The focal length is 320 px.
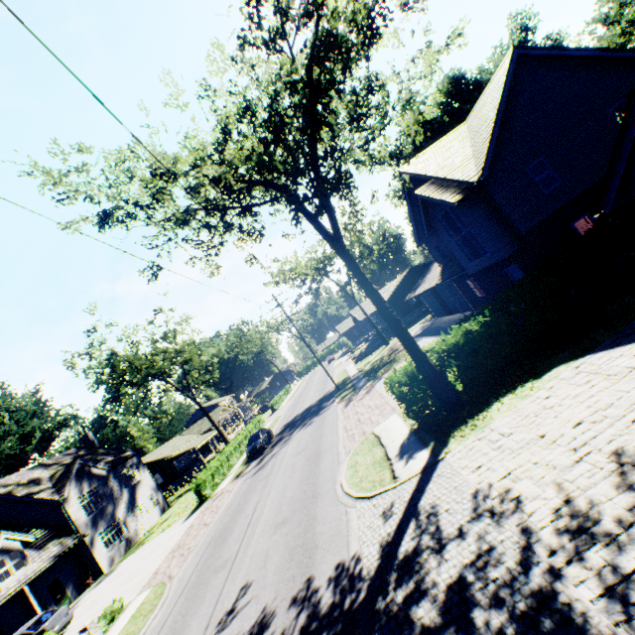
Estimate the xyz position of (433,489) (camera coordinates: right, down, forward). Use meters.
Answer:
(2.99, 4.46, 8.22)

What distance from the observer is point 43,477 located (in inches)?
1114

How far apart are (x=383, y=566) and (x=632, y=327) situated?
944 cm

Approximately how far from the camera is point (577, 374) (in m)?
8.78

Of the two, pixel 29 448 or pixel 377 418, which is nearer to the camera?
pixel 377 418

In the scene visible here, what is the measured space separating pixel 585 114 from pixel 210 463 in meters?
34.8

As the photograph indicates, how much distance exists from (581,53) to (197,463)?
197 feet

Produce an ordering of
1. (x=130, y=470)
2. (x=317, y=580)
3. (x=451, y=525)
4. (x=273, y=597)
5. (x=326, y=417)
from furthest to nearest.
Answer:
(x=130, y=470) → (x=326, y=417) → (x=273, y=597) → (x=317, y=580) → (x=451, y=525)

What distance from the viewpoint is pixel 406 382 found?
12.1 meters

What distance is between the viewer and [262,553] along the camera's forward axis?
1118cm

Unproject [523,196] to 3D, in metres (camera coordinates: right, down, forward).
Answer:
(10.17, -5.96, 15.69)

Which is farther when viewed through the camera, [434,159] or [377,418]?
[434,159]

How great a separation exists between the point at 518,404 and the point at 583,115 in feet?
52.5

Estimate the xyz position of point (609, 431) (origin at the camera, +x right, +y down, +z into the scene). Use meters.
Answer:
(5.87, 2.28, 6.38)

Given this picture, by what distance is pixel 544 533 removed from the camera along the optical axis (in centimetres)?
535

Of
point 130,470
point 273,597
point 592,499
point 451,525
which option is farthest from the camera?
point 130,470

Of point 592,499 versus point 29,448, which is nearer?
point 592,499

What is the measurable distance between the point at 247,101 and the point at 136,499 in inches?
1435

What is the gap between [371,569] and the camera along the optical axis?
7102 mm

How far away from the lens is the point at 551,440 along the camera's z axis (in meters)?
7.20

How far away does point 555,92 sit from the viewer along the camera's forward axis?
16.0 m

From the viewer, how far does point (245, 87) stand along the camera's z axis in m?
8.73

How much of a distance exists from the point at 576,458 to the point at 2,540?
103 ft
